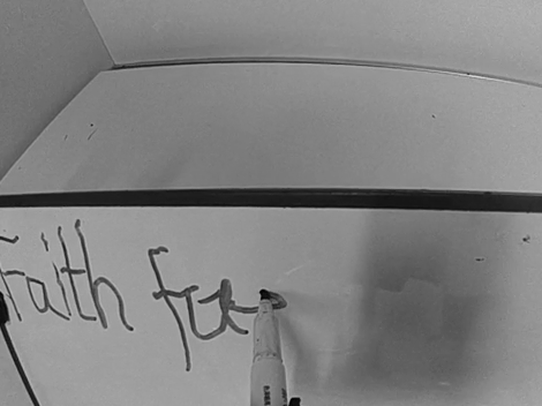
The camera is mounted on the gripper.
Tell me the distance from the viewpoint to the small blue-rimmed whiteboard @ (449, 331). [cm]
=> 12.3
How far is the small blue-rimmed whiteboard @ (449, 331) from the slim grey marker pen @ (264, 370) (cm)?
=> 6.7
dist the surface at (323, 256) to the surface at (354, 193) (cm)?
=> 2.3
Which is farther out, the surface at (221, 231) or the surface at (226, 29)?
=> surface at (226, 29)
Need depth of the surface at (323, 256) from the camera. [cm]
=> 12.6
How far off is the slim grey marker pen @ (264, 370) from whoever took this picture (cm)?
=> 10.2
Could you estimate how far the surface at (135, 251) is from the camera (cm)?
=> 14.5
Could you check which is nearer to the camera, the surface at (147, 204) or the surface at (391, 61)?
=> surface at (147, 204)
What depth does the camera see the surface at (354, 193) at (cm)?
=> 12.0
